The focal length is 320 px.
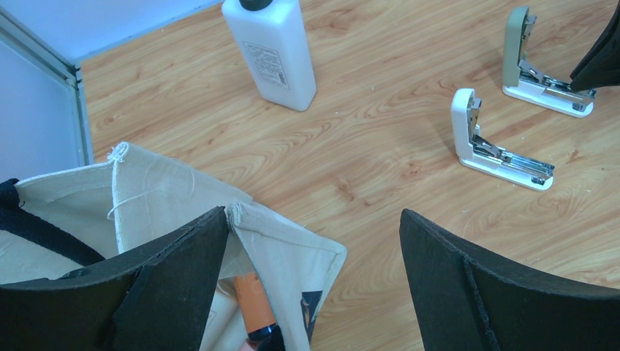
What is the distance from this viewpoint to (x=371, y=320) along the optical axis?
1.144ft

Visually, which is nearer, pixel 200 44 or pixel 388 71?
pixel 388 71

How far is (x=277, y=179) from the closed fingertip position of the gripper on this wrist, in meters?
0.280

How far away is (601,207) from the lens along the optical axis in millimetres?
359

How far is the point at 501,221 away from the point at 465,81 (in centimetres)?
20.1

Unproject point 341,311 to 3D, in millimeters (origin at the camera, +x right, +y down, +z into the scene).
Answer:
(29, 150, 356)

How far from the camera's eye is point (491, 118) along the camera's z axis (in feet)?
1.365

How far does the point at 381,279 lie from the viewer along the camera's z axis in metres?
0.363

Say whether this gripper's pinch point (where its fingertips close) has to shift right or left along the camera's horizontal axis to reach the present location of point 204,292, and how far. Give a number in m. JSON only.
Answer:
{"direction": "left", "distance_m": 0.040}

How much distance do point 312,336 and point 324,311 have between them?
3.0 cm

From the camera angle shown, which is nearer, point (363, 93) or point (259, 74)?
point (259, 74)

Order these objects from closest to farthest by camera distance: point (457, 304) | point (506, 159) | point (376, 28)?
1. point (457, 304)
2. point (506, 159)
3. point (376, 28)

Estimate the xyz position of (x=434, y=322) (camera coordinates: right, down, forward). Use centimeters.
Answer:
(4.0, 4.9, 10.7)

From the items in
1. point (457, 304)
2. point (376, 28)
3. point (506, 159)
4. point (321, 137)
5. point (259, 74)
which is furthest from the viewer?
point (376, 28)

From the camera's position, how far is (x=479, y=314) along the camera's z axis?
3.11 inches

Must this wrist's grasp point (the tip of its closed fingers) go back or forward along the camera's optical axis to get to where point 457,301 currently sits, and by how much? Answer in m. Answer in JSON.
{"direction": "back", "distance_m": 0.059}

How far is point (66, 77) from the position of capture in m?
0.571

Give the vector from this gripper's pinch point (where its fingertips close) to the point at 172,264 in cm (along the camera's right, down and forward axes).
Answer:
(-4.0, 0.7, -5.9)

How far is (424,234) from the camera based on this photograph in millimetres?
117

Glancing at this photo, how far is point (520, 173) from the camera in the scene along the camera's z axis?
1.225 feet

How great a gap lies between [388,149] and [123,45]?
49.8 centimetres

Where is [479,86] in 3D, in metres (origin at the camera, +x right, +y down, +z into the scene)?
(0.226, -0.128, 0.435)

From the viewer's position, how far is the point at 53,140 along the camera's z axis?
0.491 metres

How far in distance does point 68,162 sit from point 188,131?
0.214 m

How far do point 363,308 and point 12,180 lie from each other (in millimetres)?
320

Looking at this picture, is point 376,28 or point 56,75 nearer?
point 376,28

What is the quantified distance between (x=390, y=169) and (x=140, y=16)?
0.513 meters
